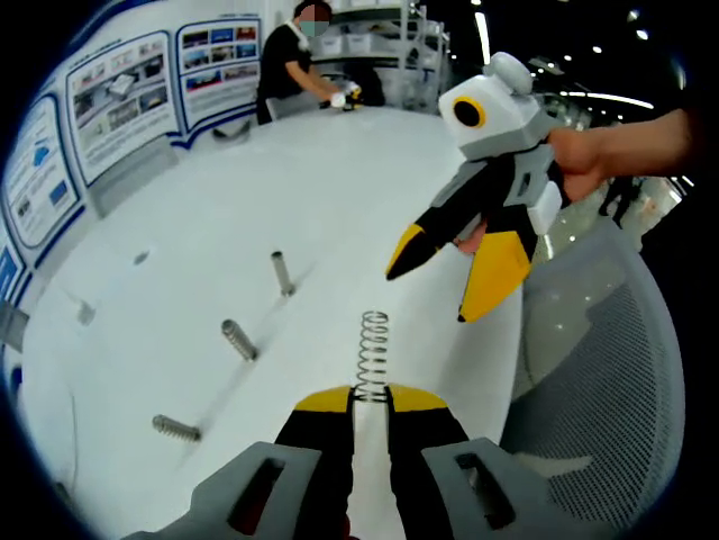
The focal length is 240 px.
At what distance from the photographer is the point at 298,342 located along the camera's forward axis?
0.223m

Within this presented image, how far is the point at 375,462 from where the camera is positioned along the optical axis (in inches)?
5.82

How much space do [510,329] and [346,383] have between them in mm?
190

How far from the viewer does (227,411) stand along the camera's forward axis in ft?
0.549

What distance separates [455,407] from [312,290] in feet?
0.636

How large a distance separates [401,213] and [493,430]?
0.333m

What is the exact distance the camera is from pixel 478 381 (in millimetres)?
194

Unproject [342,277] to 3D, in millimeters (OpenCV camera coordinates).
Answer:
(-25, 2, 282)

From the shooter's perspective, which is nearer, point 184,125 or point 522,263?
point 522,263

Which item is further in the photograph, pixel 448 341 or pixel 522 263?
pixel 448 341

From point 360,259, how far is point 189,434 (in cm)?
27.7

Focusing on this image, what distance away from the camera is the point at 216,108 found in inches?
57.91

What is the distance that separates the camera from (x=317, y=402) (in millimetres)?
84

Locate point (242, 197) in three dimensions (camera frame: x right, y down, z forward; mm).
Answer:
(-246, -158, 422)

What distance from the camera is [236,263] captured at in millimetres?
295

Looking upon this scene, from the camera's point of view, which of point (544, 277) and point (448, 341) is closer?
point (448, 341)

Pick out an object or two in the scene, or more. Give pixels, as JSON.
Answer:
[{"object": "spring", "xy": [371, 352]}]

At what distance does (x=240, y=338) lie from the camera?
18.4 cm
